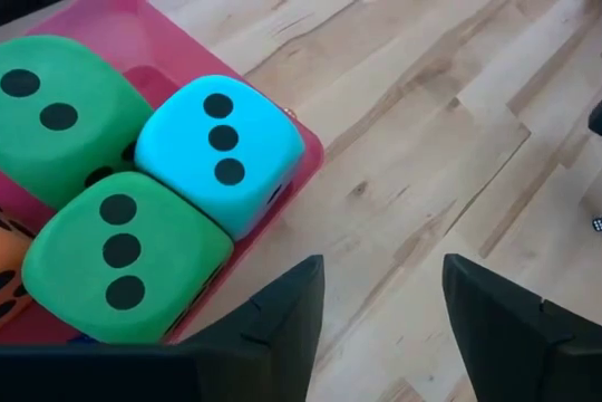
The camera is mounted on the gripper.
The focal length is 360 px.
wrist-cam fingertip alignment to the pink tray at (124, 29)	Left: 192mm and up: 89mm.
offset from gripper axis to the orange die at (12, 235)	Left: 190mm and down: 24mm.
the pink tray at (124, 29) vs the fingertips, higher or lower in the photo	Higher.
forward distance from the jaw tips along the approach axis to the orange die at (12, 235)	74mm.
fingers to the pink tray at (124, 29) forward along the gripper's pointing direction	215mm.
